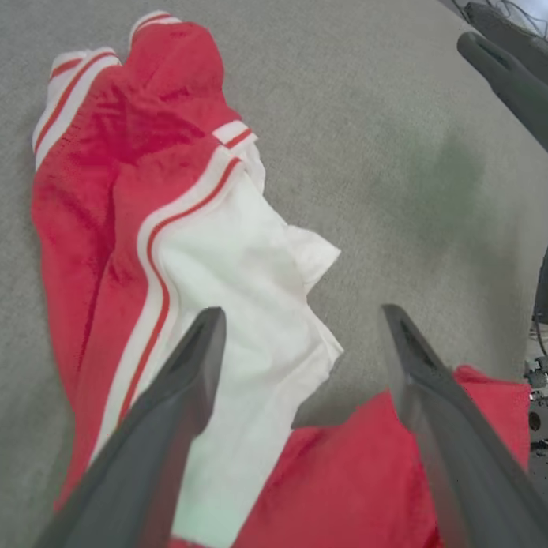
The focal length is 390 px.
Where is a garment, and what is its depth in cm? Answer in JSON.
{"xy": [167, 238], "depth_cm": 15.9}
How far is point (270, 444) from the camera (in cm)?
15.7
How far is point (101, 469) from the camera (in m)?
0.062
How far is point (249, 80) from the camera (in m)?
0.277
